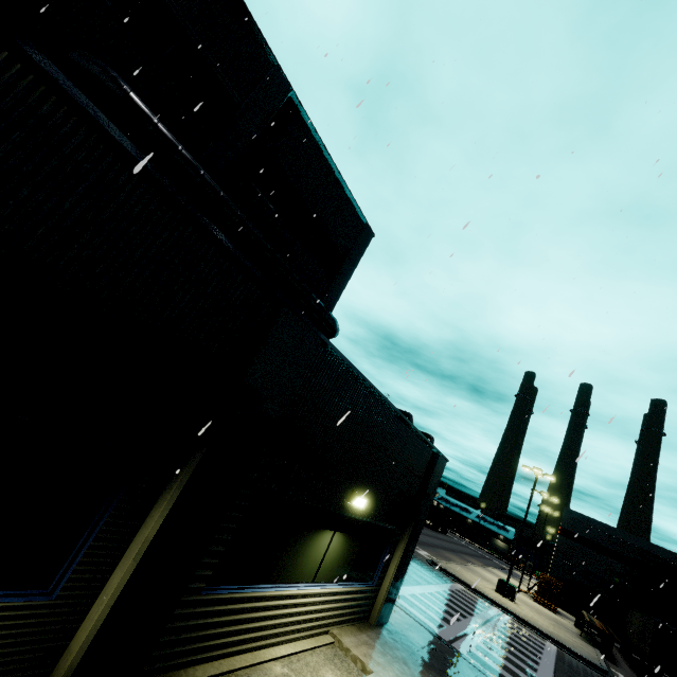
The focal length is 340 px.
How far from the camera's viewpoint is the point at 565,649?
777 inches

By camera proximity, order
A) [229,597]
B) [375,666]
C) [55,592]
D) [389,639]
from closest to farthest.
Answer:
[55,592] < [229,597] < [375,666] < [389,639]

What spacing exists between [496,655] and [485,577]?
893 inches

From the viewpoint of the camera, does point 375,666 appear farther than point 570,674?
No

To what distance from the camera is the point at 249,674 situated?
17.9 ft

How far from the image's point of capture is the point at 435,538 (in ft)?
159

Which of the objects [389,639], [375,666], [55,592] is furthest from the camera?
[389,639]

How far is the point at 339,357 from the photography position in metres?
5.90

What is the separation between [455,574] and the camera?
24183mm

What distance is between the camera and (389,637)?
8975mm

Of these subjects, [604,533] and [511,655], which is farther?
[604,533]

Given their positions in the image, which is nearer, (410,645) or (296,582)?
(296,582)

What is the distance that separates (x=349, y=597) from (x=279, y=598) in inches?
112

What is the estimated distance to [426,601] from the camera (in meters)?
15.1

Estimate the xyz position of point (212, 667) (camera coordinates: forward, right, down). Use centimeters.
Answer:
(510, -189, 491)

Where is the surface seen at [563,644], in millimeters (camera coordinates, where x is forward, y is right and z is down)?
(19870, 13103, 17777)

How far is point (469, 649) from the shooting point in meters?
11.7

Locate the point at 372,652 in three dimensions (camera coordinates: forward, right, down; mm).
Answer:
(7772, 772, 7116)

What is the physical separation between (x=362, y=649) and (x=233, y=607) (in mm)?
4201

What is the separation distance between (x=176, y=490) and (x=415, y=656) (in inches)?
343

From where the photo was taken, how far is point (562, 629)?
25.0 metres

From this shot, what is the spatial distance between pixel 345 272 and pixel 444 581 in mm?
20302

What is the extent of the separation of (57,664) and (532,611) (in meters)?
33.7
